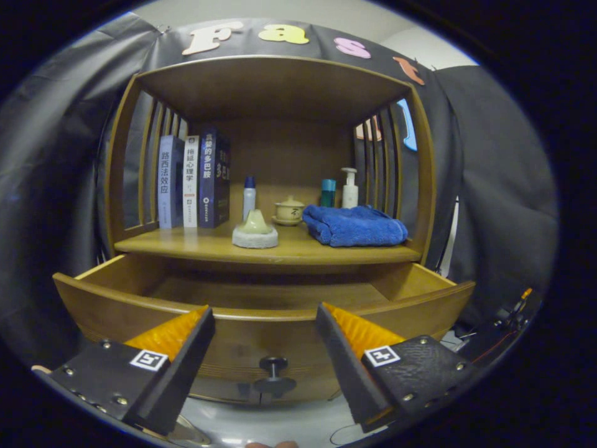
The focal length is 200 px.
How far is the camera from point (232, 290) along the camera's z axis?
0.370 metres

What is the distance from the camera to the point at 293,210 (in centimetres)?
50.9

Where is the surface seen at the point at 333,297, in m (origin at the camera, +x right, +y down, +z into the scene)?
(0.076, 0.167, 0.384)

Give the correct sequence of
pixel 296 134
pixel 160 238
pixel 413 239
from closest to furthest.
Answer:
1. pixel 160 238
2. pixel 413 239
3. pixel 296 134

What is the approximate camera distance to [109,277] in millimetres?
190

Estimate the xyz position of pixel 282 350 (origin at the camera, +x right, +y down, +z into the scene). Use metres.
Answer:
(-0.009, 0.123, 0.141)

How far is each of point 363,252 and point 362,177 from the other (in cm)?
35.9

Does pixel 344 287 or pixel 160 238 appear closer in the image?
pixel 160 238

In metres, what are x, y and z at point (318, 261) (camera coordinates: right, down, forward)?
(0.029, 0.060, 0.280)

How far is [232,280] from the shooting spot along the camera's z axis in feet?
1.351

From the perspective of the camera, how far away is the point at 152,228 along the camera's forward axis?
357 millimetres

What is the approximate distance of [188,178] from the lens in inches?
16.07

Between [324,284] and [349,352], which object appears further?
[324,284]

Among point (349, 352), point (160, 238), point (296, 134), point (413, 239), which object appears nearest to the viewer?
point (349, 352)

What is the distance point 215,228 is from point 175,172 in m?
0.181

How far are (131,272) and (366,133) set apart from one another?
2.263 feet

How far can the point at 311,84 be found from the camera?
1.162ft

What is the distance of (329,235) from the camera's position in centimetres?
33.8

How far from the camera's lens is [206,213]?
42.9cm

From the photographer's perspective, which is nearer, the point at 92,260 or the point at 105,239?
the point at 92,260

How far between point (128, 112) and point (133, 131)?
16.40 inches

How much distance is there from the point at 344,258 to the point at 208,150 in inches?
15.15

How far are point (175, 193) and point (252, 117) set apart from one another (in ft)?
1.166
